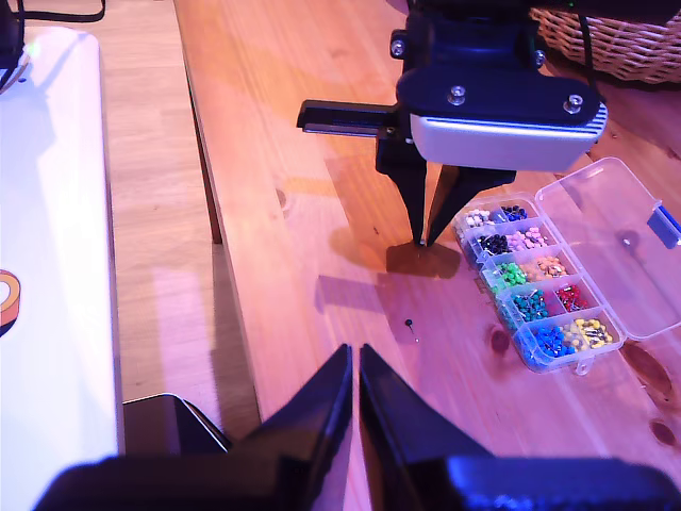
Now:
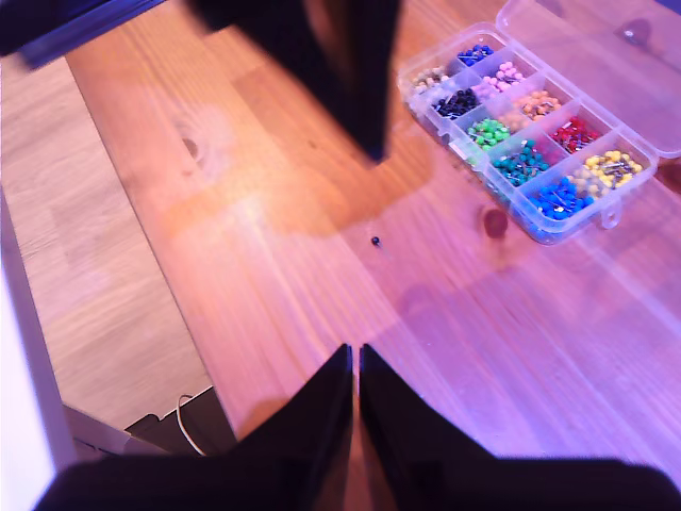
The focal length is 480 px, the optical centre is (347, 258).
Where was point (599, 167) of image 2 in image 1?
[583, 328]
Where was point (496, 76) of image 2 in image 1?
[525, 234]
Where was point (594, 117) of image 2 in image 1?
[588, 291]
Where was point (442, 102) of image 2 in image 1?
[482, 238]
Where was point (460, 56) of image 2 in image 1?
[503, 210]
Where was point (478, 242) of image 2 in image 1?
[484, 351]
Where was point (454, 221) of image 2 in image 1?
[470, 329]
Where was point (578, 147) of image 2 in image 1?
[571, 308]
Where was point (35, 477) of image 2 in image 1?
[94, 416]
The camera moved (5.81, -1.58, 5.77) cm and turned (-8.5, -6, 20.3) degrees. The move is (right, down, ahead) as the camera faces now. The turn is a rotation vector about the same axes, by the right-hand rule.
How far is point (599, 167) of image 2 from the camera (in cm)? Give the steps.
Same point in image 1: (583, 328)
Lens distortion: small
Without the rotation = (583, 328) rotated by (8.5, 6, -20.3) degrees = (646, 159)
Disparity in x = 646 - 599 = 47 px
Pixels from centre = 646 - 347 = 299 px
Depth = (focal length × move right - pixels from centre × move ahead) / disparity = (480 × 5.81 - 299 × 5.77) / 47 = (2788.8 - 1725.23) / 47 = 1063.57 / 47 = 22.6 cm
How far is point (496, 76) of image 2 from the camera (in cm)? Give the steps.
Same point in image 1: (525, 234)
Lens distortion: small
Without the rotation = (525, 234) rotated by (8.5, 6, -20.3) degrees = (556, 85)
Disparity in x = 556 - 496 = 60 px
Pixels from centre = 556 - 347 = 209 px
Depth = (focal length × move right - pixels from centre × move ahead) / disparity = (480 × 5.81 - 209 × 5.77) / 60 = (2788.8 - 1205.93) / 60 = 1582.87 / 60 = 26.4 cm
